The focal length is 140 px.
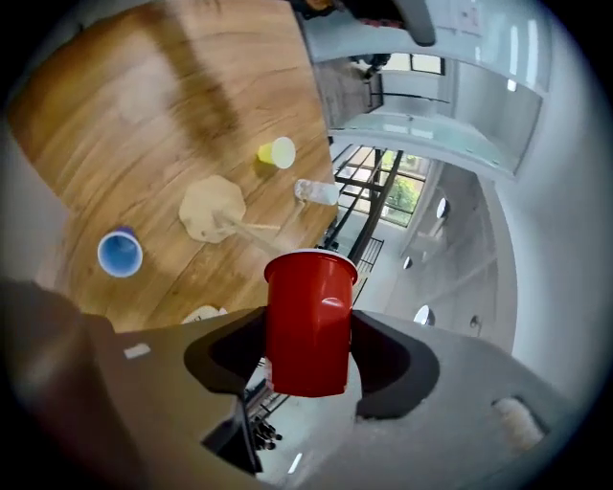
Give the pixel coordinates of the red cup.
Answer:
[307,322]

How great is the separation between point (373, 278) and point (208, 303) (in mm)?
6773

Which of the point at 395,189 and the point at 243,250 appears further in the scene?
the point at 395,189

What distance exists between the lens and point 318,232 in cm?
76.7

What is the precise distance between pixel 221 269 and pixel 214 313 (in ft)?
0.450

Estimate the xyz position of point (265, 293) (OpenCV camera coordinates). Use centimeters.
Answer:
(-17.7, 23.0, 58.4)

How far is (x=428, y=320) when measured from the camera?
158.2 centimetres

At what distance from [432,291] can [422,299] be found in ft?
2.100

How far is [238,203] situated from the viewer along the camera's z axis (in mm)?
336

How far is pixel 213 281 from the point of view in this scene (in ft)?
1.184

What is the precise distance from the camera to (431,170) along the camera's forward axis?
3.319 m

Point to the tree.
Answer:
[403, 196]

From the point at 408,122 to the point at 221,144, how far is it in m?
2.420

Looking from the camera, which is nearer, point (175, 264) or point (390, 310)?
point (175, 264)

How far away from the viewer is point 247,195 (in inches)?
14.21

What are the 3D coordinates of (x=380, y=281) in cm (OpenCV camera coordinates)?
(326.2, 187.6, 587.6)

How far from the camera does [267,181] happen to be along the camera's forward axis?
0.395m

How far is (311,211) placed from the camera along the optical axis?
642mm

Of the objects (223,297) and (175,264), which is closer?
(175,264)
